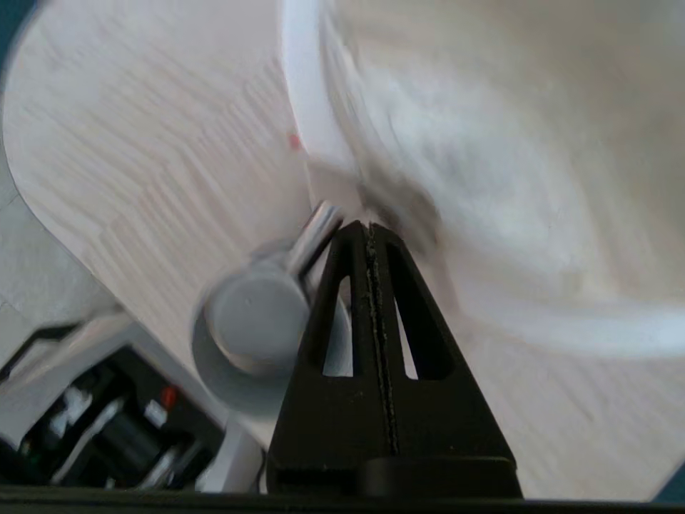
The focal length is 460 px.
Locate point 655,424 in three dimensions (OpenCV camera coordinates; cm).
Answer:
(24.5, 13.1, 36.8)

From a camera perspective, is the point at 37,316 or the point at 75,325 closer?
the point at 75,325

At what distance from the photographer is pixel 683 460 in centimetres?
36.7

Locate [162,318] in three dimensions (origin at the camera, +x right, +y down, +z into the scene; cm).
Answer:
(-14.8, 5.1, 36.8)

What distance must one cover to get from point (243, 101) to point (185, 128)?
0.181 feet

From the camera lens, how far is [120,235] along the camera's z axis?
37.4 cm

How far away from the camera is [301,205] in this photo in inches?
15.10

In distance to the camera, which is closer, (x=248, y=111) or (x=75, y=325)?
(x=248, y=111)

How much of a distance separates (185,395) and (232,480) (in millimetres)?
190

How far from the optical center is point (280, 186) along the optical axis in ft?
1.260

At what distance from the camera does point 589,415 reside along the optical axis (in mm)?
367

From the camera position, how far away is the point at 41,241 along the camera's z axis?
46.92 inches

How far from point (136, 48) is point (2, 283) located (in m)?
1.112

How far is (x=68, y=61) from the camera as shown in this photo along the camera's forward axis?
1.267ft

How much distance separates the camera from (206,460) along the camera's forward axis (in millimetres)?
885

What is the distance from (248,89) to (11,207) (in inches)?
45.34

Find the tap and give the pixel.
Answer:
(314, 235)
